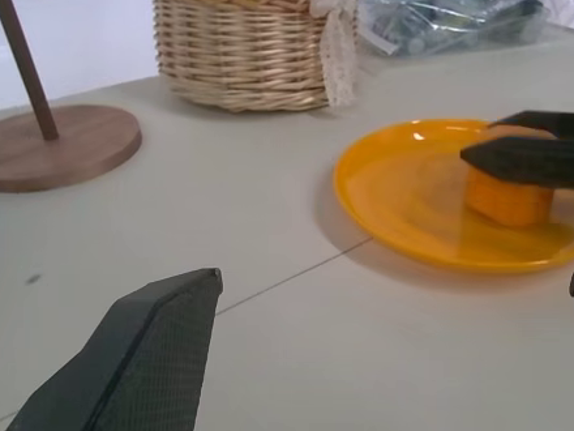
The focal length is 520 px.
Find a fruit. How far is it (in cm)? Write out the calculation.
Pixel: (508, 199)
Opposite edges: (465, 190), (549, 213)
Span in pixels = √((549 − 465)² + (213 − 190)²) = 87 px
Real span ≈ 5.4 cm
Distance from the camera = focal length × real span / span in pixels = 520 × 5.4 / 87 = 32.3 cm
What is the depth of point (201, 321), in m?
0.091
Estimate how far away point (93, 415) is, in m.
0.058
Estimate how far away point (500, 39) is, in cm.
64.4
